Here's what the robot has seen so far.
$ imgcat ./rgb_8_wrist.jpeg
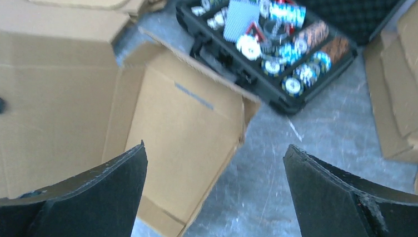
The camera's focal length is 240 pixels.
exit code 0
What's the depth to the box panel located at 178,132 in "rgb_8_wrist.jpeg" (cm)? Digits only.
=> 28.2
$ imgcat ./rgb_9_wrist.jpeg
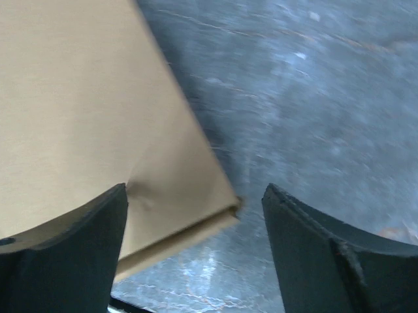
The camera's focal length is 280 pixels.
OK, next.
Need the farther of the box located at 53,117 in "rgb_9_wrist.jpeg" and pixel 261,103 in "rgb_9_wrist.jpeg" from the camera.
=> pixel 261,103 in "rgb_9_wrist.jpeg"
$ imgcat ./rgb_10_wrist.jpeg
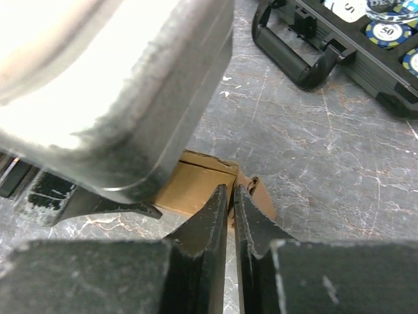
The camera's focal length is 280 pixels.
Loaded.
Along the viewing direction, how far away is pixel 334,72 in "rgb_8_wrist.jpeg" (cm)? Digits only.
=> 43.4
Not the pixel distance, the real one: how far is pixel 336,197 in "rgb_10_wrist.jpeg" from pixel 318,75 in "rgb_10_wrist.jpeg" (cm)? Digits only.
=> 13.6
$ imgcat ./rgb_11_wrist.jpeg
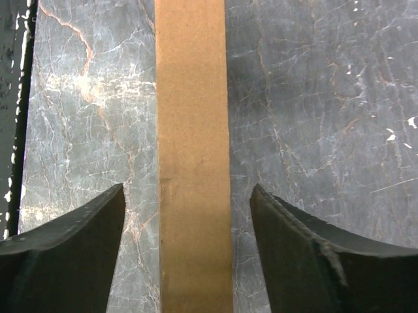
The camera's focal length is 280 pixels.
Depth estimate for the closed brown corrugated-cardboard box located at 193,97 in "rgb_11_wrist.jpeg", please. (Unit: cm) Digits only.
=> 11.5
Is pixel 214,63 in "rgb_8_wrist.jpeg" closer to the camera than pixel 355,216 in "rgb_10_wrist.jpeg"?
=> no
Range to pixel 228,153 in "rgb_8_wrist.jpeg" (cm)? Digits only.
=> 25.7
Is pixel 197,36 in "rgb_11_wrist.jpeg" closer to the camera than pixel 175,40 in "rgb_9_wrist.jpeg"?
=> yes
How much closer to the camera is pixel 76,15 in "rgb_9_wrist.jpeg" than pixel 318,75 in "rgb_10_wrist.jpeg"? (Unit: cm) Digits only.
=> 16.0
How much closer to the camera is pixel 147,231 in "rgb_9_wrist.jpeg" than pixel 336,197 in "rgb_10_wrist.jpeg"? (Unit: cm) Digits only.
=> 11.7
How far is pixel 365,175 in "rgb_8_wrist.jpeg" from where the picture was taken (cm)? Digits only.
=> 39.8
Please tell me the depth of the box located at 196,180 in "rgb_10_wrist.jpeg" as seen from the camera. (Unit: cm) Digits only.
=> 16.6
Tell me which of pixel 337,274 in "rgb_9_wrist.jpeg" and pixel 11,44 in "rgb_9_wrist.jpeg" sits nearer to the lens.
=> pixel 337,274 in "rgb_9_wrist.jpeg"
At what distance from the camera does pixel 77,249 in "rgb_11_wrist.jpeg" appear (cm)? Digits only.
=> 8.2
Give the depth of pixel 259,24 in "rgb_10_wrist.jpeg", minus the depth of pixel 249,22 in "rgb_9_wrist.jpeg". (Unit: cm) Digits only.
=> 18.9
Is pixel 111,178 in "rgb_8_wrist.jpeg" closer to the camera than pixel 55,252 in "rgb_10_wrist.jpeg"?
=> no
